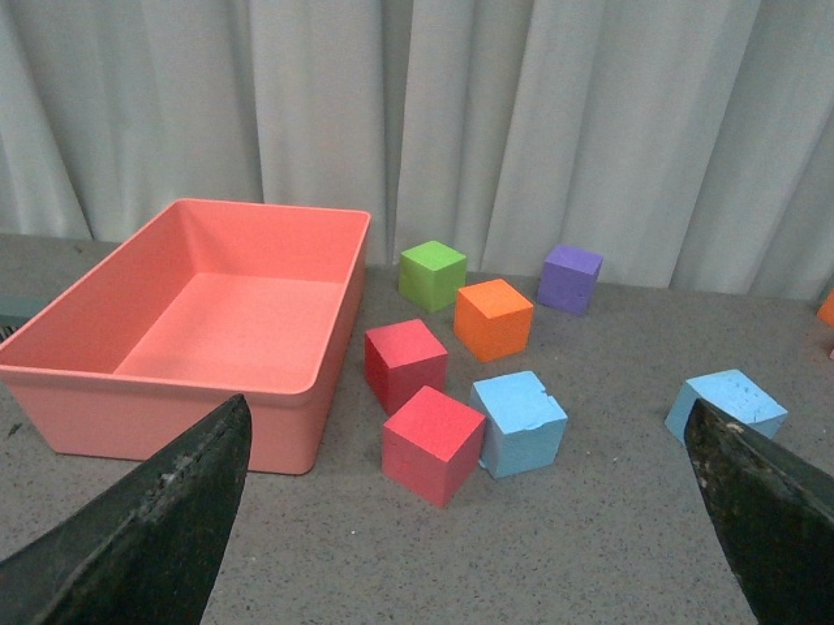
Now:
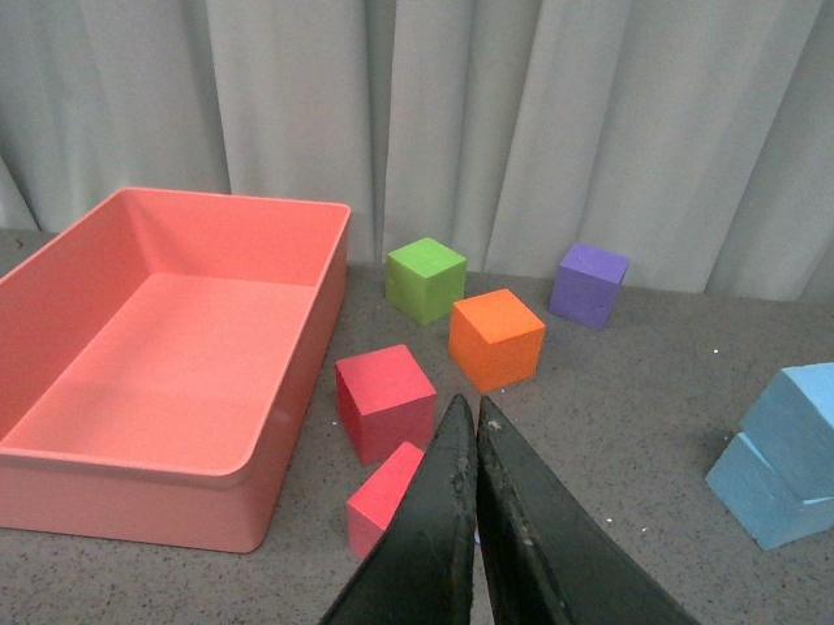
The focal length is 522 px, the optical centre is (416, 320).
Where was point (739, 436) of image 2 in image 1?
[687, 382]
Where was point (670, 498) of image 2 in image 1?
[636, 437]
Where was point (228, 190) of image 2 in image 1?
[263, 203]
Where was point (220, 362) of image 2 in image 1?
[263, 341]
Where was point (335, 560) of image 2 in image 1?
[371, 479]
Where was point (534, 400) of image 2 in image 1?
[526, 368]
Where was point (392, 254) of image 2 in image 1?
[405, 253]
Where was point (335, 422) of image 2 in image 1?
[363, 384]
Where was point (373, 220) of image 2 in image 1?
[385, 227]
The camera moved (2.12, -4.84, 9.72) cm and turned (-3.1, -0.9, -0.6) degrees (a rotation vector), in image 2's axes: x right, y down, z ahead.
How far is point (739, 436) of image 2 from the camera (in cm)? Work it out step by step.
In image 1: (687, 382)
Lens distortion: small
Corrected for the turn = (687, 382) rotated by (3.1, 0.9, 0.6) degrees = (696, 357)
Shift in y = 357 - 436 = -79 px
Pixels from centre = 357 - 320 = 37 px
Depth = (focal length * move down - pixels from centre * move ahead) / shift = (522 * (-4.84) - 37 * 9.72) / (-79) = (-2526.48 - 359.64) / (-79) = -2886.12 / (-79) = 36.5 cm
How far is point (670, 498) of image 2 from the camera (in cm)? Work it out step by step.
In image 1: (636, 437)
Lens distortion: small
Corrected for the turn = (636, 437) rotated by (3.1, 0.9, 0.6) degrees = (642, 411)
Shift in y = 411 - 498 = -87 px
Pixels from centre = 411 - 320 = 91 px
Depth = (focal length * move down - pixels from centre * move ahead) / shift = (522 * (-4.84) - 91 * 9.72) / (-87) = (-2526.48 - 884.52) / (-87) = -3411 / (-87) = 39.2 cm
